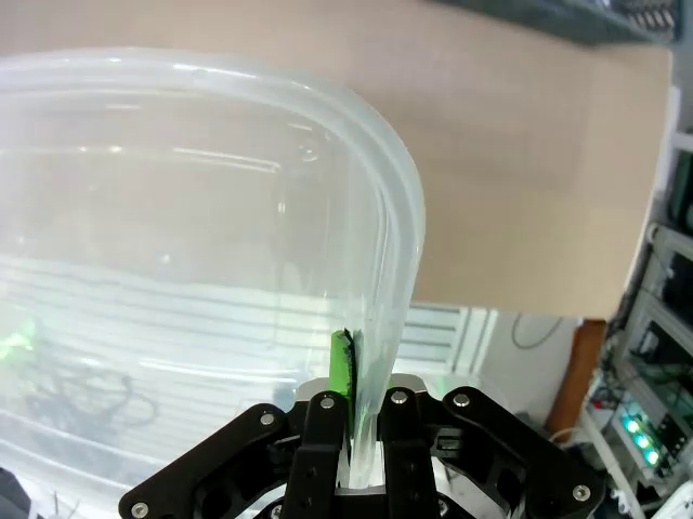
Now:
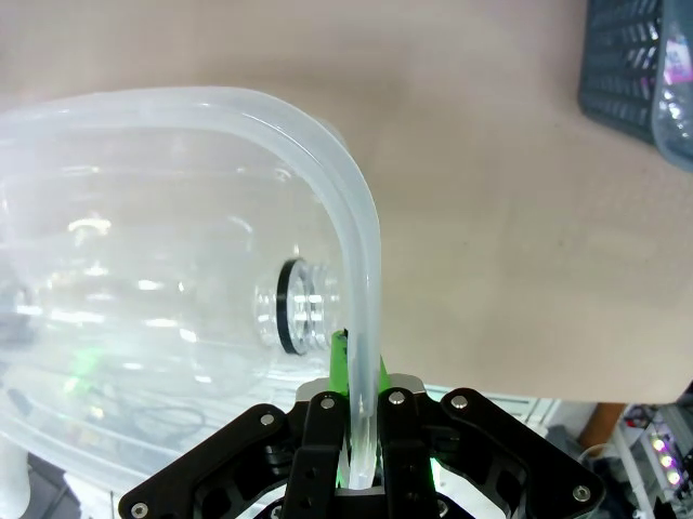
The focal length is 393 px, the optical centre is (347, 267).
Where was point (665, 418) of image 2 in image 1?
[634, 396]
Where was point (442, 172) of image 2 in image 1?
[286, 62]
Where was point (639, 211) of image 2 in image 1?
[498, 83]
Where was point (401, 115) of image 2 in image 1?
[248, 20]
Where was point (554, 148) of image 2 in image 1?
[391, 30]
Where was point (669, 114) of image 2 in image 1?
out of view
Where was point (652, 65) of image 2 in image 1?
out of view
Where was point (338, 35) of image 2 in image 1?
out of view
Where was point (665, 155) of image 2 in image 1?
out of view
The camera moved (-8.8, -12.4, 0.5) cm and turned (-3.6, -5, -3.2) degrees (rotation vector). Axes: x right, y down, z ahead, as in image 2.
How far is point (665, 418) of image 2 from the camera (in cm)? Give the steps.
In image 1: (634, 396)
Lens distortion: too large to triangulate
Depth by eye ~ 111.1 cm
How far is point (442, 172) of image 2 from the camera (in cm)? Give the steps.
In image 1: (286, 62)
Lens distortion: too large to triangulate
Depth by eye ~ 29.1 cm
